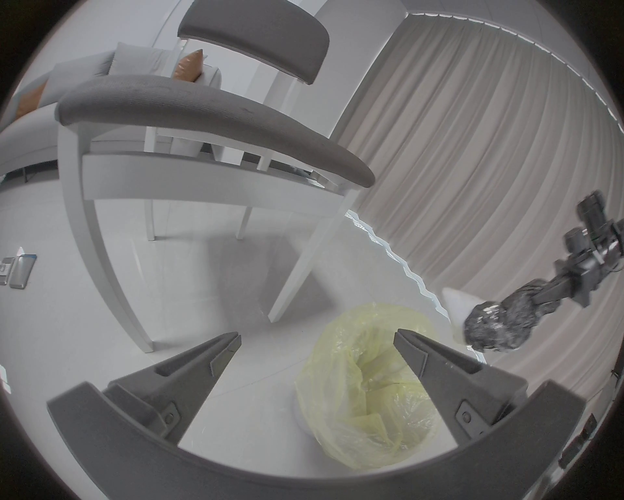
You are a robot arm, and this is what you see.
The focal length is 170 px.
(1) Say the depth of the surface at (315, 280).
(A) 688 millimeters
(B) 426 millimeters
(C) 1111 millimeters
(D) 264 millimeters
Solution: A
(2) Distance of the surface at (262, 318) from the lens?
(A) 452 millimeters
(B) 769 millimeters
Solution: A
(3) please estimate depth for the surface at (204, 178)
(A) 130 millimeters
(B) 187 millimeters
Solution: A
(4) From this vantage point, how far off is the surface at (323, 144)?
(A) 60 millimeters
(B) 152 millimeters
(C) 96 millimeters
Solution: B
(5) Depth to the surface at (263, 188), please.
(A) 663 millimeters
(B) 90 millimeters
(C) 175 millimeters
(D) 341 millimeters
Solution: C
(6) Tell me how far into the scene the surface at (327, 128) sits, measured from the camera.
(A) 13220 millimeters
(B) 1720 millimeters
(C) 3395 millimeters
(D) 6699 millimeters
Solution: B
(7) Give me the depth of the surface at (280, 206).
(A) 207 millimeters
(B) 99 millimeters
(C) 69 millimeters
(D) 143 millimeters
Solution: A
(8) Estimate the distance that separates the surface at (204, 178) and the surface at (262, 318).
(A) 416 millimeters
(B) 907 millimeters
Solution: A
